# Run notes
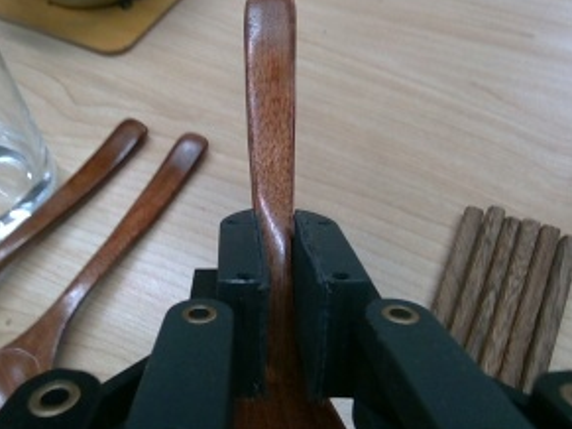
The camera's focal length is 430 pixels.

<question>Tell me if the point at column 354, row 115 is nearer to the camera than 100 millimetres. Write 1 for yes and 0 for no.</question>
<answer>0</answer>
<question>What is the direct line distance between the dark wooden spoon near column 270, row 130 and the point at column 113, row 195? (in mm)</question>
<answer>117 millimetres</answer>
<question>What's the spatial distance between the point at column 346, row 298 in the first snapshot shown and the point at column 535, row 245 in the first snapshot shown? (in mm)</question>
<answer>143 millimetres</answer>
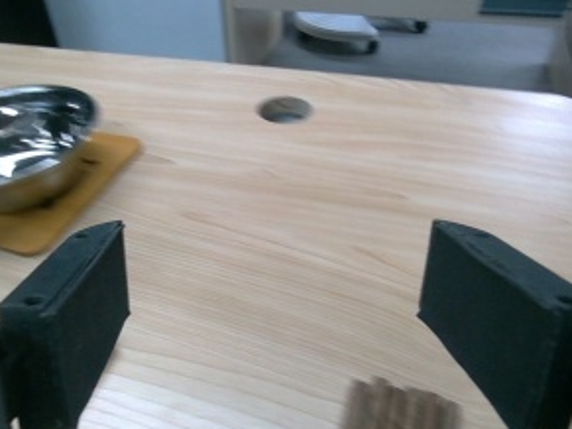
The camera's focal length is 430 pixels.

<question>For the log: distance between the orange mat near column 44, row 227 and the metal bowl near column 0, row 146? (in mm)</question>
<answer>98 millimetres</answer>
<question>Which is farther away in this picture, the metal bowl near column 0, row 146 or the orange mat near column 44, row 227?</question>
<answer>the metal bowl</answer>
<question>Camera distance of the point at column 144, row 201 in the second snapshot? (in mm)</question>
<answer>299 millimetres</answer>
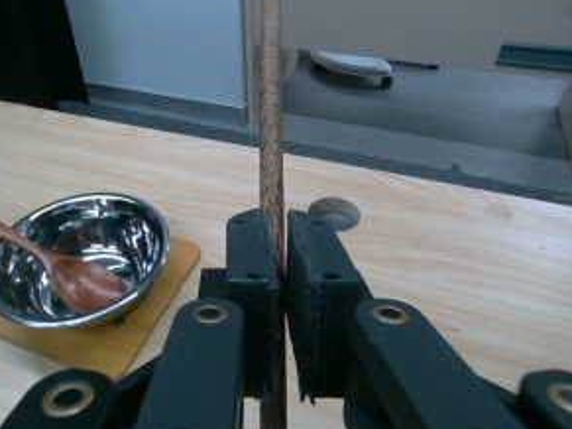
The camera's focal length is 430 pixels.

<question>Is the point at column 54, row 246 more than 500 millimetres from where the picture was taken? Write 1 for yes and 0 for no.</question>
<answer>0</answer>
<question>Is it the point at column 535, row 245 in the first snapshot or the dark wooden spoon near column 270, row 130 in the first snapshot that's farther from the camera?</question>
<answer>the point at column 535, row 245 in the first snapshot</answer>
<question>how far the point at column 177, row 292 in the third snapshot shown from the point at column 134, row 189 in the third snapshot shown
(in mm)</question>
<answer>150 millimetres</answer>
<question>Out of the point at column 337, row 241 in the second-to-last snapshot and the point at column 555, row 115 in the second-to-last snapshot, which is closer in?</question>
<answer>the point at column 337, row 241 in the second-to-last snapshot</answer>
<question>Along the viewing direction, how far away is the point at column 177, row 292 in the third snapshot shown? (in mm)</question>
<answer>337 millimetres</answer>
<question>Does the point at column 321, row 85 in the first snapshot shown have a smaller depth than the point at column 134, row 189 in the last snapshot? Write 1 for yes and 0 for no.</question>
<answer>1</answer>
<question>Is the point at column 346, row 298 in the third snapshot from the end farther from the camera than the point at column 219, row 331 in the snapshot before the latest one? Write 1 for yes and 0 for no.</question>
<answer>0</answer>
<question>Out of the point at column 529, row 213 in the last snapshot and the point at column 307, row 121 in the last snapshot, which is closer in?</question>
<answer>the point at column 529, row 213 in the last snapshot</answer>
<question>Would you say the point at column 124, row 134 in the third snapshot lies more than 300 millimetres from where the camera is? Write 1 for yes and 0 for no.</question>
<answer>1</answer>
